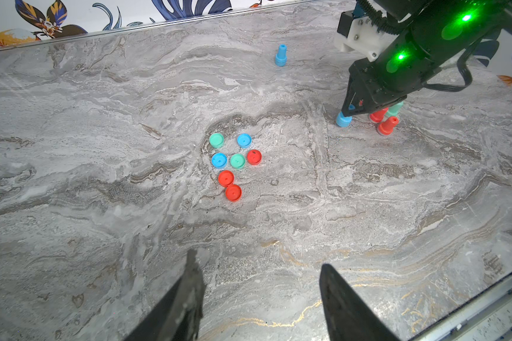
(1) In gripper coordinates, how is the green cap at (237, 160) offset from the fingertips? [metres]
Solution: left: 0.042, down: 0.063, forward: 0.250
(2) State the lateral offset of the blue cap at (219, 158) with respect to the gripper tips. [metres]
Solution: left: 0.072
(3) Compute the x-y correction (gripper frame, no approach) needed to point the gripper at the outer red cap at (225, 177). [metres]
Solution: left: 0.060, down: 0.080
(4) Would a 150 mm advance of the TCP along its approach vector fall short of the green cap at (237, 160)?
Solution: Yes.
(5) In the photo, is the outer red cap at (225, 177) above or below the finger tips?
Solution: Above.
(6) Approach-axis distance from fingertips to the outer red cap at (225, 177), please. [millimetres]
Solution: 224
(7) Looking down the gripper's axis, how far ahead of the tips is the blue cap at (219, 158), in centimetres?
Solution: 24.9
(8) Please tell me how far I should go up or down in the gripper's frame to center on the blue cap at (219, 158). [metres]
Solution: down: 0.060
